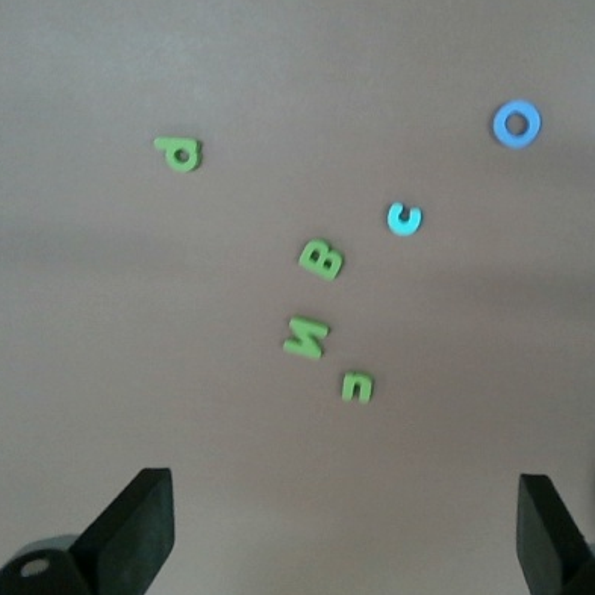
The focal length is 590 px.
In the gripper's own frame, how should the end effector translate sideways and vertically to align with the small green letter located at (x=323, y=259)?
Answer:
left by 3.7 cm, up by 5.2 cm
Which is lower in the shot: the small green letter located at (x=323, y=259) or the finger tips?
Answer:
the finger tips
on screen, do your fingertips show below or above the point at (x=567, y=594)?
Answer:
above
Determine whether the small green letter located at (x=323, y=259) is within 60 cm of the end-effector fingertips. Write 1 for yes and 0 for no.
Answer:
1
